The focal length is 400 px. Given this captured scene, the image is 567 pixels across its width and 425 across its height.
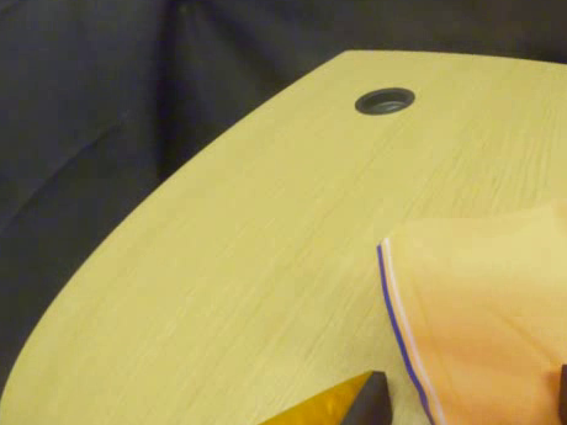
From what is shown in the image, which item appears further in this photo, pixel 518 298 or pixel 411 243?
pixel 411 243

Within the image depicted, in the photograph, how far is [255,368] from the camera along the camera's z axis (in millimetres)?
184

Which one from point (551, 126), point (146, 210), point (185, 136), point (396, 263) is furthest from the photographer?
point (185, 136)

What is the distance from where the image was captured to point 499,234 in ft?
0.593

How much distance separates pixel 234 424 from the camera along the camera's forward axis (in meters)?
0.165

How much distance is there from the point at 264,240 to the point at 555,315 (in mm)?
176

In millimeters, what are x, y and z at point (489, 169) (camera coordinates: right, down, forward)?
(132, -33, 227)

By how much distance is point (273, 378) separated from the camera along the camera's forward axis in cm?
17.6

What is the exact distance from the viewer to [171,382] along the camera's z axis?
0.197 meters

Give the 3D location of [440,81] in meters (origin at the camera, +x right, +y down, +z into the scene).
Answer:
(0.144, -0.149, 0.346)

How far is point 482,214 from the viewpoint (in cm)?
20.0

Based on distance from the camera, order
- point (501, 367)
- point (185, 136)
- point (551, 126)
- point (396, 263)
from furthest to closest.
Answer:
1. point (185, 136)
2. point (551, 126)
3. point (396, 263)
4. point (501, 367)

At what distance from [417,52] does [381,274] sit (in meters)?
0.365

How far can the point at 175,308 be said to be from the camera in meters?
0.237

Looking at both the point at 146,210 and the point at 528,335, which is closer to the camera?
the point at 528,335

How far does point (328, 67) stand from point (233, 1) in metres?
0.329

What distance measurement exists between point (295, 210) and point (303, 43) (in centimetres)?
42.6

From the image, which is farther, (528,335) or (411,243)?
(411,243)

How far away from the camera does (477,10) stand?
361mm

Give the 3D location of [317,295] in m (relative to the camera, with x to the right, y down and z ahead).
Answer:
(0.016, 0.048, 0.204)

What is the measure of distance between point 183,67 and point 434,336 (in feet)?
2.733

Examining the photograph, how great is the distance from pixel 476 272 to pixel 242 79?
66.8 centimetres

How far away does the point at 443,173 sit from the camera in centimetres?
24.1
